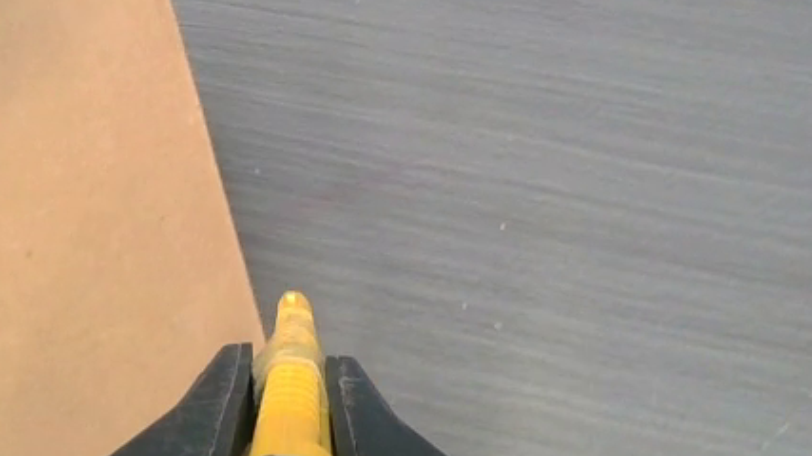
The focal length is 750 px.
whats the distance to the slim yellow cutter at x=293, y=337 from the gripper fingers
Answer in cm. 1.1 cm
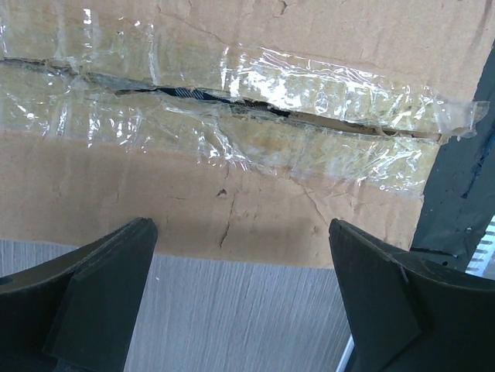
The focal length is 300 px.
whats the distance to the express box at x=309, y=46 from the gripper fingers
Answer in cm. 8.7 cm
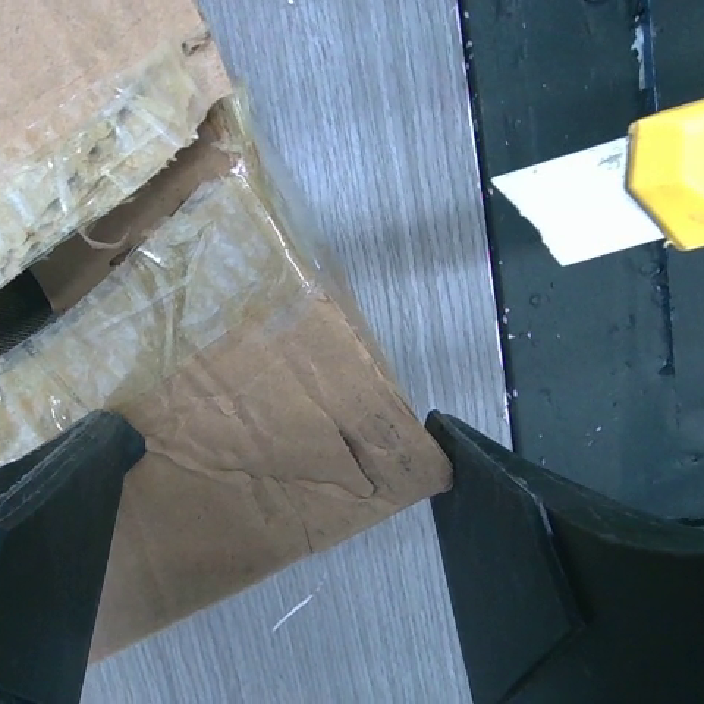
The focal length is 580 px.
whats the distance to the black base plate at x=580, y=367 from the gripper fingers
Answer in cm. 13.8 cm
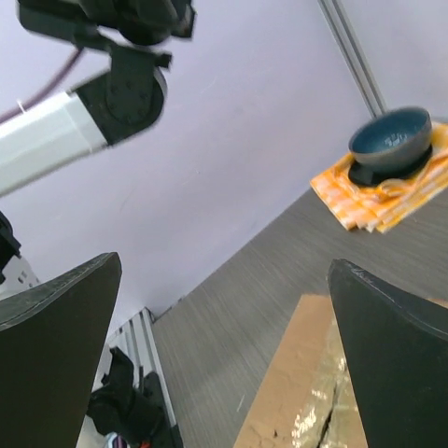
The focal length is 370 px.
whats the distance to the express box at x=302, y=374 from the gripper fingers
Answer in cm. 26.0 cm
